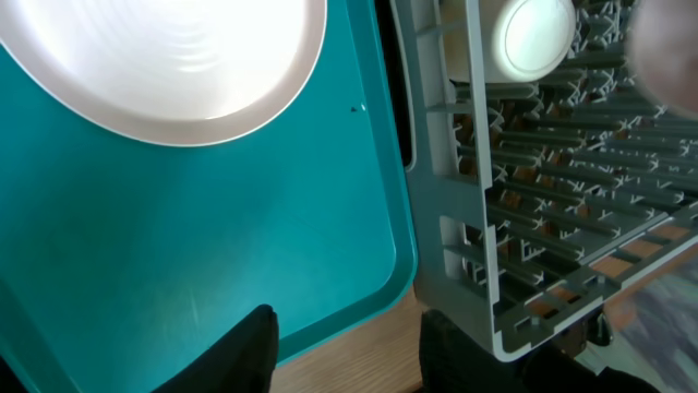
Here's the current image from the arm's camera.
Prompt: My fingers vs the white bowl at (180,71): how far apart, left to right? Give it in metres.
Response: 0.111 m left.

Prompt: In camera terms, does the TCP go up or down to point at the white bowl at (180,71)?
Response: That's a move up.

Prompt: What is the distance between the camera and the white bowl at (180,71)? Give it in metres.
Response: It's roughly 0.231 m from the lens.

